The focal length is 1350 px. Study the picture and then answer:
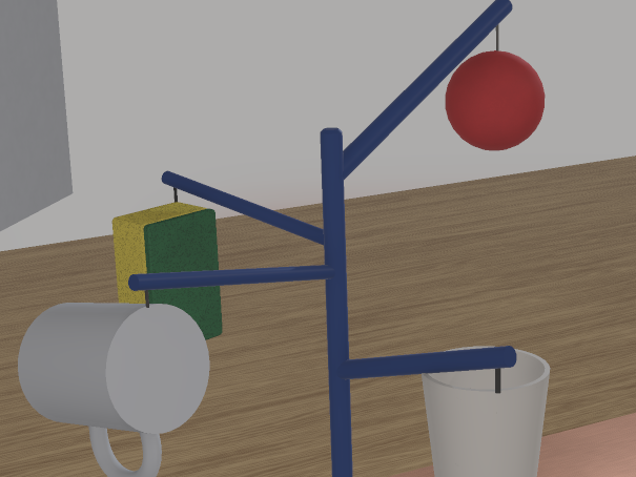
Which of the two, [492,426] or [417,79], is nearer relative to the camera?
[492,426]

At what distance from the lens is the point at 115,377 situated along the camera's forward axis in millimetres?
686

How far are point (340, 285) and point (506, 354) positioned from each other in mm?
121

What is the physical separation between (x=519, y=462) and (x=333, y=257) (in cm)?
16.0

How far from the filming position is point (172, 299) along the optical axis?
0.857 meters

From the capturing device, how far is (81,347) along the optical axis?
701 mm

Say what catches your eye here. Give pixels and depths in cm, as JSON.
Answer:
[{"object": "ball", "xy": [494, 100], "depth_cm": 86.9}, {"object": "sponge", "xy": [170, 250], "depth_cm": 84.9}, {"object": "mug", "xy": [116, 374], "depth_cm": 68.6}]

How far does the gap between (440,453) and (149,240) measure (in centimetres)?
22.3

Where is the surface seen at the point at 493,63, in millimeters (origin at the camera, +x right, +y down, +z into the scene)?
(114, -114, 877)

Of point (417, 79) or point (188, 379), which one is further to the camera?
point (417, 79)

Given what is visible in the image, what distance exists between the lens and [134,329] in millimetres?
695

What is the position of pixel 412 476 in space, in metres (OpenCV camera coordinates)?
(0.072, 0.182, 1.029)

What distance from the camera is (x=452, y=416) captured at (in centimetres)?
75.4

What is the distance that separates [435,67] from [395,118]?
0.050m

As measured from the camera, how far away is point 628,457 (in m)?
1.047

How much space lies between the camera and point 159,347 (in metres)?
0.706

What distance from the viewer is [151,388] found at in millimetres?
702
